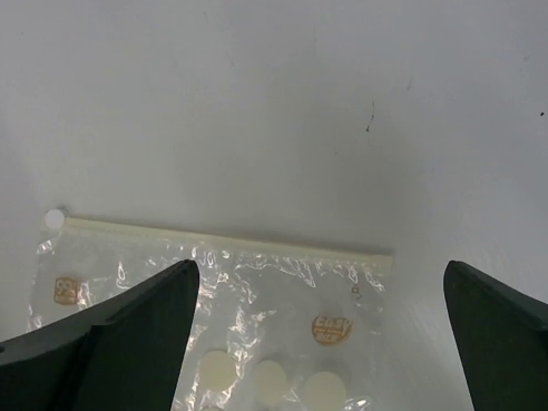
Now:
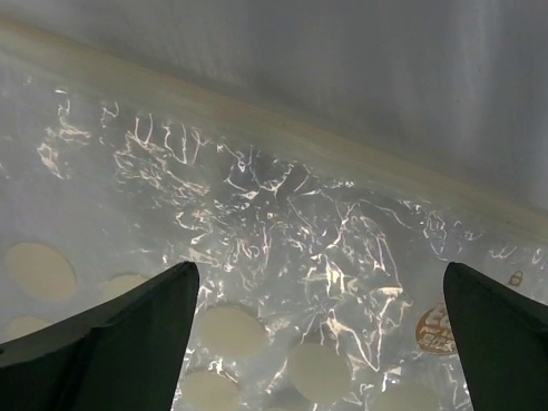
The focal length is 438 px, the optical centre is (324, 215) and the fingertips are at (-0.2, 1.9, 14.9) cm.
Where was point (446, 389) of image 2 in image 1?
[345, 372]
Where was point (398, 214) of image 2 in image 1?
[284, 267]
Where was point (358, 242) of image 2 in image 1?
[268, 287]
